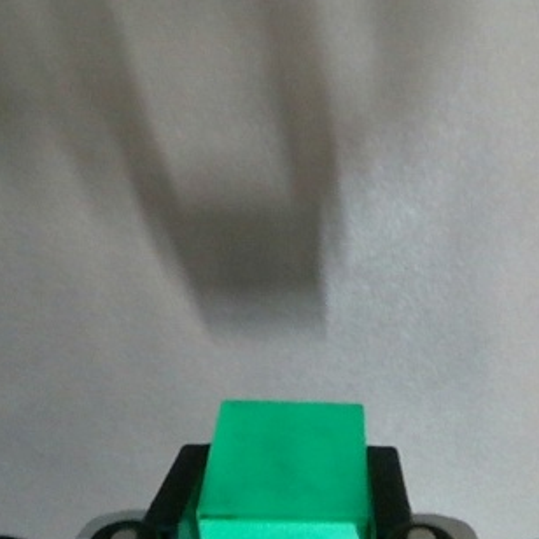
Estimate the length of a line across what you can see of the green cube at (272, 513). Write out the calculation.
Physical size: about 3.4 cm
Opposite edges: (195, 513), (371, 513)
Size in the image = 371 - 195 = 176 px
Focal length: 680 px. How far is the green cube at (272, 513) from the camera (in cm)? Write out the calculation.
Depth = focal length * physical size / size in the image = 680 * 3.4 / 176 = 13.1 cm
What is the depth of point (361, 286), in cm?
18.1
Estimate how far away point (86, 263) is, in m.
0.175
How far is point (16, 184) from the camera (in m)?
0.163
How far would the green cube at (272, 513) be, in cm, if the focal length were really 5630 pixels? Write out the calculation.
Depth = focal length * physical size / size in the image = 5630 * 3.4 / 176 = 108.8 cm
